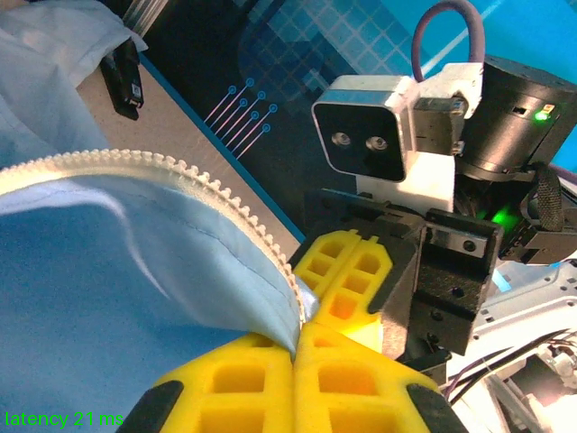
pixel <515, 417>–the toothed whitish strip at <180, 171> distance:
1368 millimetres
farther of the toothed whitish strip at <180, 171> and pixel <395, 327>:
pixel <395, 327>
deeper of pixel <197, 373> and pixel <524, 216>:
pixel <524, 216>
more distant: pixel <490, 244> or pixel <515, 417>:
pixel <515, 417>
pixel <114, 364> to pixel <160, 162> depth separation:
28 millimetres
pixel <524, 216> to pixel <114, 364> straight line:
256 millimetres
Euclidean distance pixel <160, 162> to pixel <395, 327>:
117 millimetres
